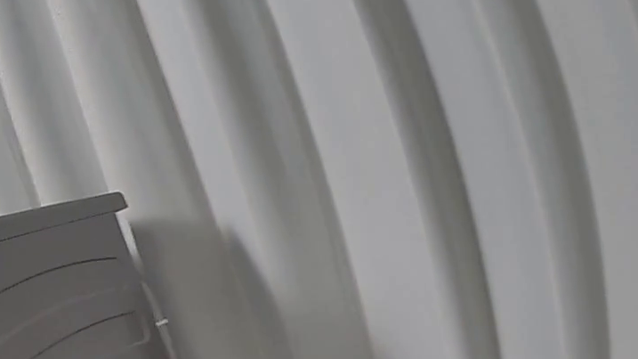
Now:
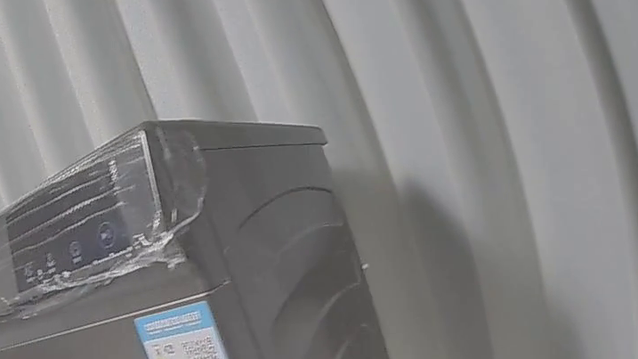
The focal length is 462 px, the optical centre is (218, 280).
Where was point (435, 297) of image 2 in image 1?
[261, 341]
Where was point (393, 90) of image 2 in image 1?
[211, 144]
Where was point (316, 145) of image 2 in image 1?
[104, 214]
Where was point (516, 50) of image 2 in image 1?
[332, 102]
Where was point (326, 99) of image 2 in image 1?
[146, 156]
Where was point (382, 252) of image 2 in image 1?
[205, 298]
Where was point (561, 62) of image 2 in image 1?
[372, 116]
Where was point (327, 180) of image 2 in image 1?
[115, 245]
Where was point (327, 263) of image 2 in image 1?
[86, 331]
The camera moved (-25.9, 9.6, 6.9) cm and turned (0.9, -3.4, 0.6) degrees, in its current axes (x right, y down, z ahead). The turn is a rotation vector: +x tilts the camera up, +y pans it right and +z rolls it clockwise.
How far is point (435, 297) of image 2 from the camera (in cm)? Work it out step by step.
Match in image 1: (261, 341)
Lens distortion: too large to triangulate
Estimated depth ~ 79.1 cm
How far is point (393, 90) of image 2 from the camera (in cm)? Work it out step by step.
Match in image 1: (211, 144)
Lens distortion: too large to triangulate
Estimated depth ~ 70.9 cm
